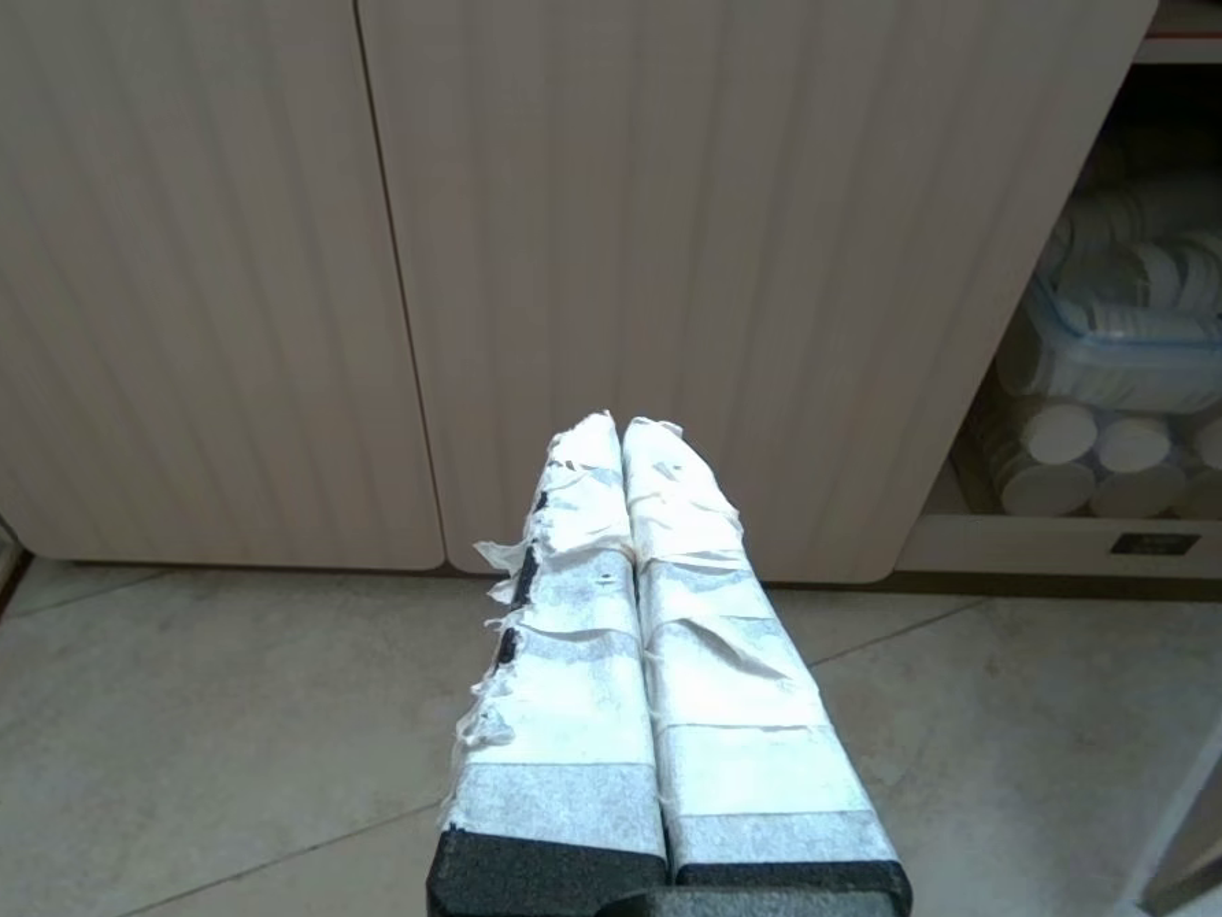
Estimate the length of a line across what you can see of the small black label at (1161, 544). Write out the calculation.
True size ≈ 7.0 cm
Edges: (1114, 544), (1193, 544)
Size in the image = 1193 − 1114 = 79 px
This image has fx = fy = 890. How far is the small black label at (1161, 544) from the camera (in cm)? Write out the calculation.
Distance = focal length × true size ÷ size in the image = 890 × 7.0 ÷ 79 = 78.9 cm
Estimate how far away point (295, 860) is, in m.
0.729
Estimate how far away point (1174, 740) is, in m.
0.785
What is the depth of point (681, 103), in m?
0.501
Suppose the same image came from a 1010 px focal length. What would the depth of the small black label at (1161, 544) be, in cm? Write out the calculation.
Distance = focal length × true size ÷ size in the image = 1010 × 7.0 ÷ 79 = 89.5 cm
